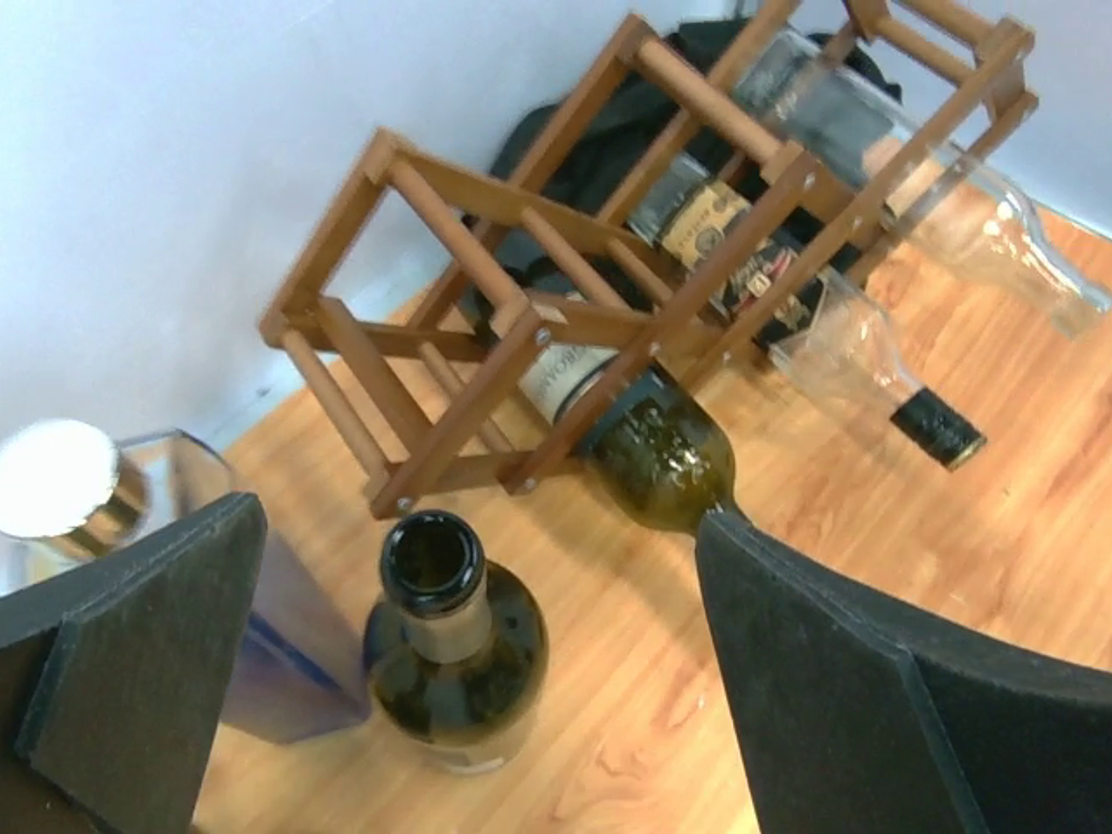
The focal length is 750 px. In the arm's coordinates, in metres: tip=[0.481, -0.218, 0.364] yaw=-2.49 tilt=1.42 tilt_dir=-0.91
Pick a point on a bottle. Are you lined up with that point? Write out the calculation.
Bottle: pixel (454, 626)
Going straight down, the gripper lands at: (507, 683)
Offset right in the image ≈ -0.012 m
Offset up in the image ≈ 0.000 m
Image right, in the arm's axes = (cos(yaw), sin(yaw)) = (cos(-2.49), sin(-2.49)) = (-0.795, -0.606)
Image up, in the arm's axes = (-sin(yaw), cos(yaw)) = (0.606, -0.795)
Move = offset right × image right + offset up × image up = -0.012 × (-0.795, -0.606) + 0.000 × (0.606, -0.795) = (0.010, 0.007) m
Target = tip + move = (0.481, -0.218) + (0.010, 0.007) = (0.491, -0.211) m
Distance to move = √(0.010² + 0.007²) = 0.012 m
Lined up (within 0.02 m)? 0.012 < 0.02, so yes
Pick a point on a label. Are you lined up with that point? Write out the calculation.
Label: pixel (714, 207)
Going straight down, the gripper lands at: (507, 683)
Offset right in the image ≈ 0.136 m
Offset up in the image ≈ 0.322 m
Image right, in the arm's axes = (cos(yaw), sin(yaw)) = (cos(-2.49), sin(-2.49)) = (-0.795, -0.606)
Image up, in the arm's axes = (-sin(yaw), cos(yaw)) = (0.606, -0.795)
Move = offset right × image right + offset up × image up = 0.136 × (-0.795, -0.606) + 0.322 × (0.606, -0.795) = (0.087, -0.338) m
Target = tip + move = (0.481, -0.218) + (0.087, -0.338) = (0.568, -0.556) m
Distance to move = √(0.087² + (-0.338)²) = 0.349 m
Lined up (within 0.02 m)? 0.349 ≥ 0.02, so no
